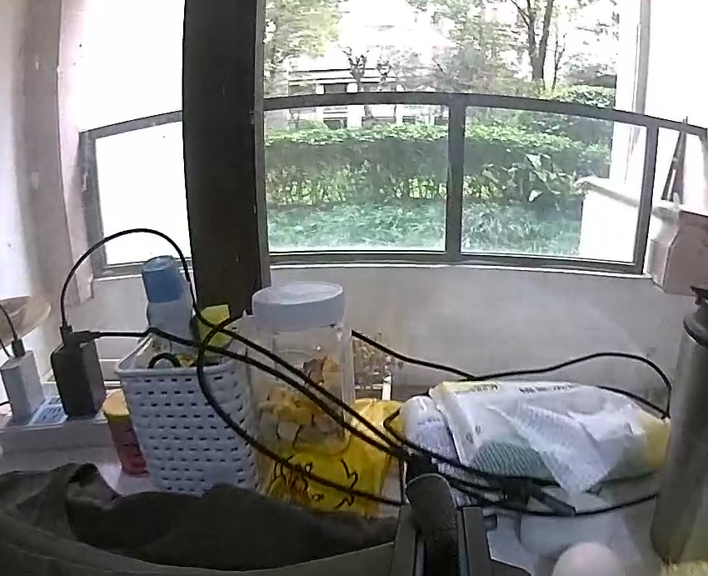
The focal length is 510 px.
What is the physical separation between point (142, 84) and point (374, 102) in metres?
0.948

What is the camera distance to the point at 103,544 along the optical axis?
1.007ft

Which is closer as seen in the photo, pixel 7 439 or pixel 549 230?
pixel 7 439

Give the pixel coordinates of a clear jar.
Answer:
[302,359]

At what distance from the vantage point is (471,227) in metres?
1.921

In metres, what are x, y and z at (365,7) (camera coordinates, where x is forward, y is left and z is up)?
(1.831, 0.001, 1.124)

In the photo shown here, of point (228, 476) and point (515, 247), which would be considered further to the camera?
point (515, 247)

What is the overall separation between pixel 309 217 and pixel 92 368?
1571mm

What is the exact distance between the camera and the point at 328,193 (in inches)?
76.99

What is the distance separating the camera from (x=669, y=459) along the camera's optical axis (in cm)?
24.0

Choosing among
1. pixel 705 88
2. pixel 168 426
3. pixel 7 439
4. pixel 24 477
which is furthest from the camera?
pixel 705 88

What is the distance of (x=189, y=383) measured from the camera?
0.326m

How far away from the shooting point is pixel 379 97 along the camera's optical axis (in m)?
1.830

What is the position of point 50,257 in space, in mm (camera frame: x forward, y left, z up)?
(1875, 1269, 187)

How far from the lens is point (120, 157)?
1952 millimetres

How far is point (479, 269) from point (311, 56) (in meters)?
1.066

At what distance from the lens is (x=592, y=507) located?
26.6cm

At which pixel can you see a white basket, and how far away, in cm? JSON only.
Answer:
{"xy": [194, 418], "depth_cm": 33.4}

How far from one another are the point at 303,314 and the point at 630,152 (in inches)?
74.00
